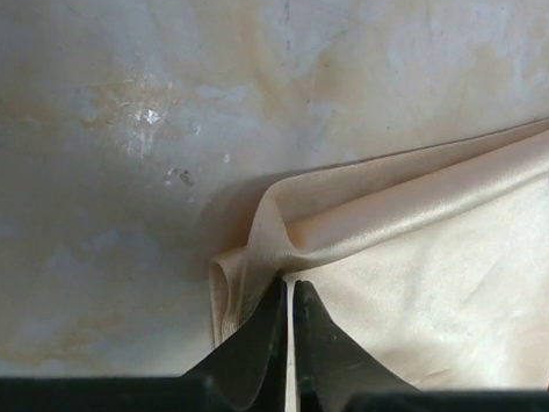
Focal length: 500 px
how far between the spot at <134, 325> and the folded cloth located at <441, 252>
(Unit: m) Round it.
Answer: Estimated: 0.13m.
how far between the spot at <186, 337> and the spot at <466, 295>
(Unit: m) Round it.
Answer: Estimated: 0.15m.
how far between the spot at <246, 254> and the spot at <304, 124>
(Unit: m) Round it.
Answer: Estimated: 0.04m.
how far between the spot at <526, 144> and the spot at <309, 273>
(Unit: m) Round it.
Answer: Estimated: 0.12m.
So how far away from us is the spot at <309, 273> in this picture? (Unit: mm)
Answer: Estimated at 152mm.
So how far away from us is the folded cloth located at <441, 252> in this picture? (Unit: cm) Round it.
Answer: It's 20cm away.
